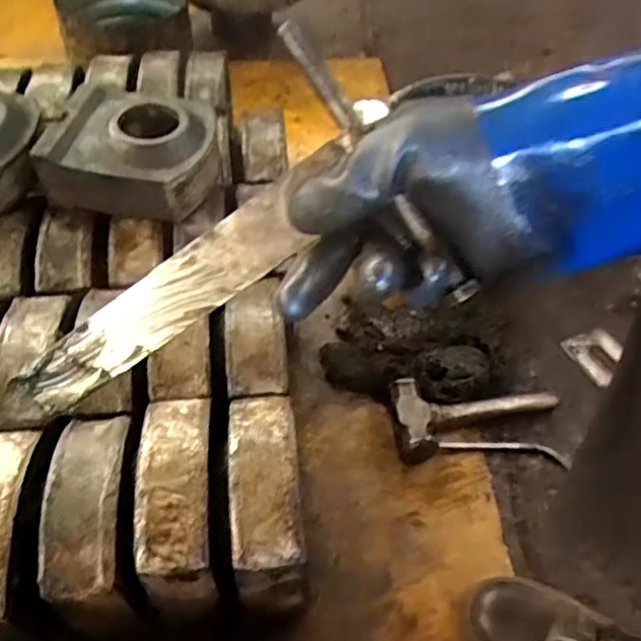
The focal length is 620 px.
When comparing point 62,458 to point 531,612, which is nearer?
point 62,458

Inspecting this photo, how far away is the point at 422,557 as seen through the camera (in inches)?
26.82

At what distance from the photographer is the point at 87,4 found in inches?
51.02

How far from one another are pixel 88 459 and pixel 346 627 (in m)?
0.31

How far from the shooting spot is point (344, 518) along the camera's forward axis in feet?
2.32

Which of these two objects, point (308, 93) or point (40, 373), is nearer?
point (40, 373)

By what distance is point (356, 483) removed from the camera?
2.420 feet

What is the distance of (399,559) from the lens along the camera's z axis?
680mm

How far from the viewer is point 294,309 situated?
0.935 ft

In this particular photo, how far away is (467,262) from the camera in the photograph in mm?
296

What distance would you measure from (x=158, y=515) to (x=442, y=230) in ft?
1.16

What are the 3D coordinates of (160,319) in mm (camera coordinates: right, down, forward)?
(-86, 0, 337)

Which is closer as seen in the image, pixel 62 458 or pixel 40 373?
pixel 40 373

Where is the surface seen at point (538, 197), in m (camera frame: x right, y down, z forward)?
(0.092, -0.052, 0.263)

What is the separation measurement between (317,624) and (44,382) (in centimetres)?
42.3

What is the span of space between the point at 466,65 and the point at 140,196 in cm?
136.1

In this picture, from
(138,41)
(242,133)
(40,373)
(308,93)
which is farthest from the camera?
(308,93)

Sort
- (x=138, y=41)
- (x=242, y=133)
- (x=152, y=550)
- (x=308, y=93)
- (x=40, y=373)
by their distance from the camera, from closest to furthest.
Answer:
(x=40, y=373), (x=152, y=550), (x=242, y=133), (x=138, y=41), (x=308, y=93)

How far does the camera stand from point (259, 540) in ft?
1.67

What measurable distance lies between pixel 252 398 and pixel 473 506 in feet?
1.01

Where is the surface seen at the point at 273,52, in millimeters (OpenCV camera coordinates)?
(-113, -644, 1500)

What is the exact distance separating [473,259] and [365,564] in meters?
0.48

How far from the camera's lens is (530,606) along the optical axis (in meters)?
0.61
